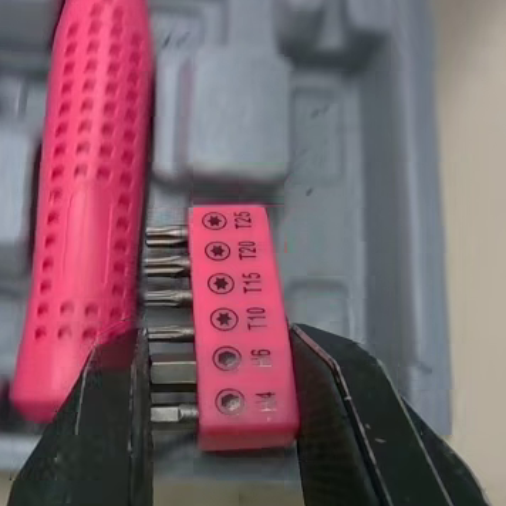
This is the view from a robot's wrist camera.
From the image, the width of the bit holder at column 236, row 292 is estimated at 0.015 m.
From the viewpoint of this photo, the bit holder at column 236, row 292 is 0.098 m away.
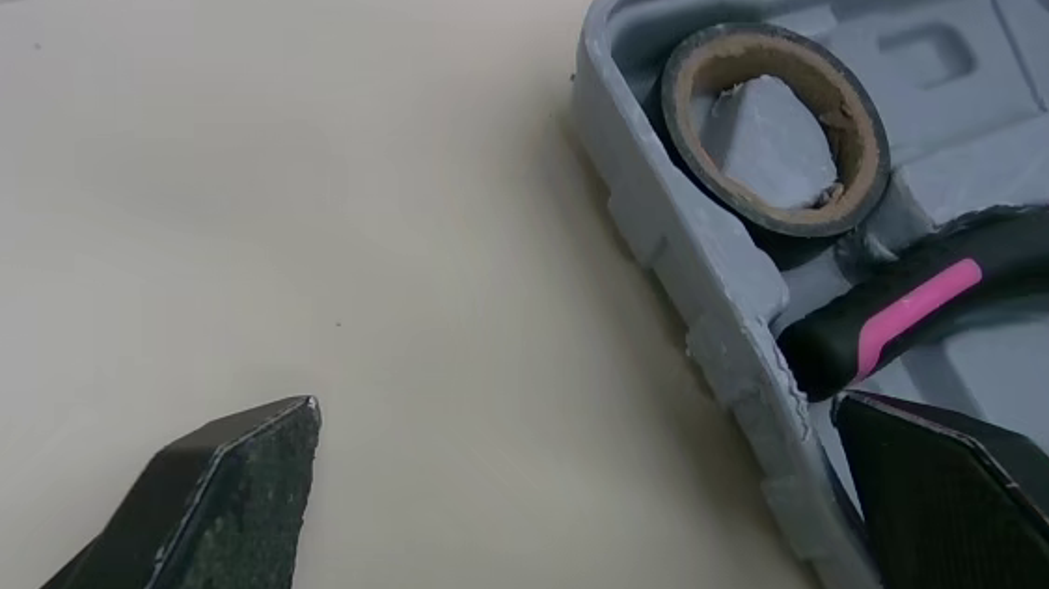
From the image, the width of the tape roll at column 772, row 129 is estimated at 0.040 m.
From the viewpoint of this photo, the tape roll at column 772, row 129 is 0.116 m away.
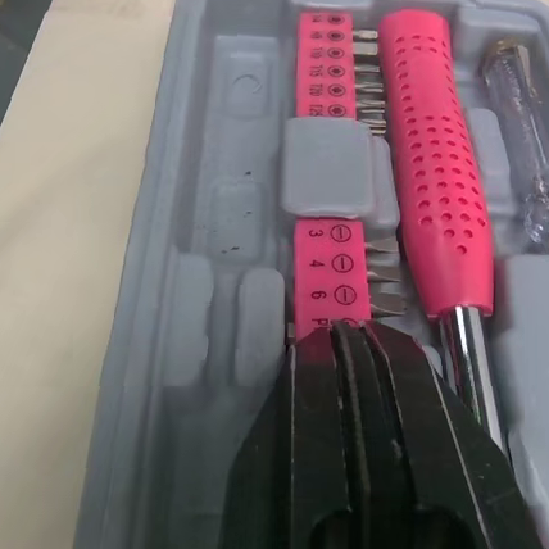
From the image, the width of the pink grip at column 427, row 169 is estimated at 0.021 m.
From the viewpoint of this photo, the pink grip at column 427, row 169 is 0.124 m away.
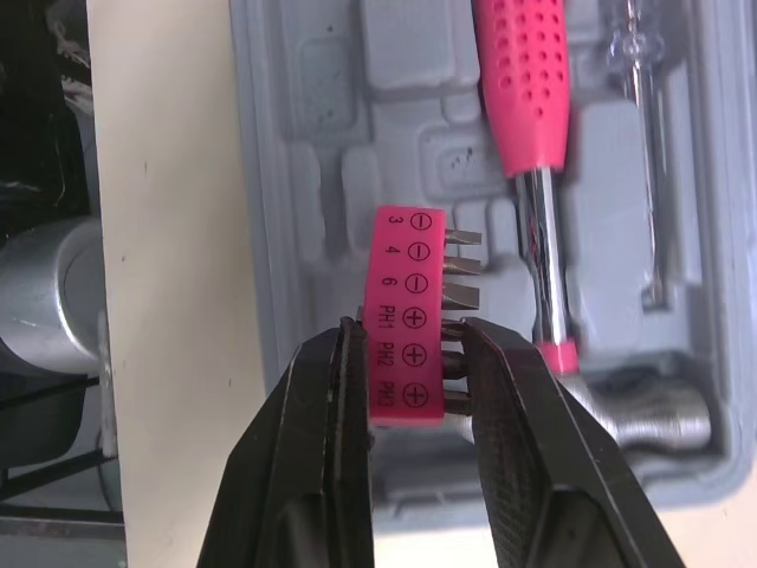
From the image, the width of the pink bit holder at column 407, row 314 is estimated at 0.017 m.
From the viewpoint of this photo, the pink bit holder at column 407, row 314 is 0.099 m away.
